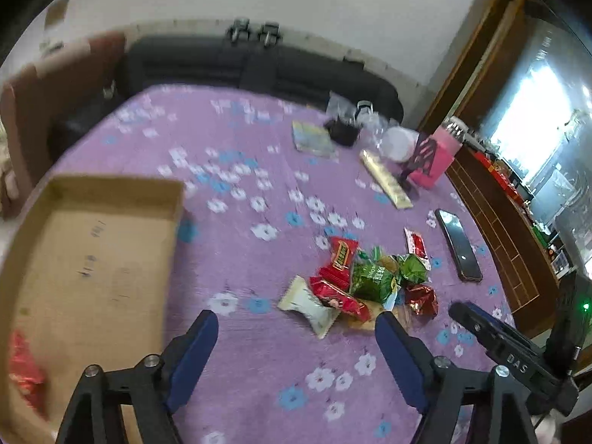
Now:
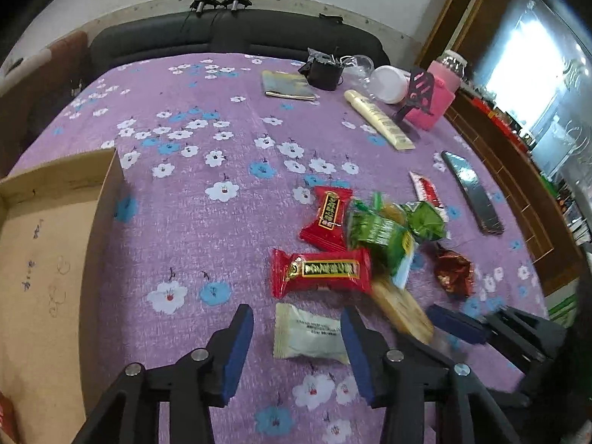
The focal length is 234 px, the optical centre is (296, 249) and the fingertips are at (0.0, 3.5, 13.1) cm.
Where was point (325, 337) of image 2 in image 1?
[332, 341]
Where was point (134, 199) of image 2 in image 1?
[194, 226]
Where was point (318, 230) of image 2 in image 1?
[332, 270]
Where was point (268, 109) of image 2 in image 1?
[298, 163]
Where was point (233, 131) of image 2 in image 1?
[271, 181]
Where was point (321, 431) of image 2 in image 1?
[324, 408]
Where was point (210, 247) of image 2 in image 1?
[255, 272]
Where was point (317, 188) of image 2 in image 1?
[333, 238]
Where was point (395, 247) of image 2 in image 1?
[386, 284]
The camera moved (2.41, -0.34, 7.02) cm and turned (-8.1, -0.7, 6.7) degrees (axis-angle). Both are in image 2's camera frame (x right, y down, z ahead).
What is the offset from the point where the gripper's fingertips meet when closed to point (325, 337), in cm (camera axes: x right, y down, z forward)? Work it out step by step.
Match in image 1: (332, 341)
Lens distortion: too large to triangulate
Estimated depth ≈ 13.0 cm
Right of the camera ≈ 1.7 cm
Down from the camera ≈ 5.1 cm
From the fingertips = (right, down, depth) - fingertips = (1.7, 5.1, 13.0) - (0.0, 3.5, 13.1) = (1.7, 1.6, -0.1) cm
If I closed now, would that point be between the fingertips? maybe
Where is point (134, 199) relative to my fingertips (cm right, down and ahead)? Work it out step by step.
Match in image 1: (194, 226)
Lens distortion: too large to triangulate
Estimated depth ≈ 15.5 cm
Right of the camera ≈ -13.4 cm
Down from the camera ≈ -4.1 cm
From the fingertips = (right, down, depth) - fingertips = (-13.4, -4.1, 15.5) - (0.0, 3.5, 13.1) = (-13.4, -7.6, 2.4) cm
If I closed now, would that point be between the fingertips? no
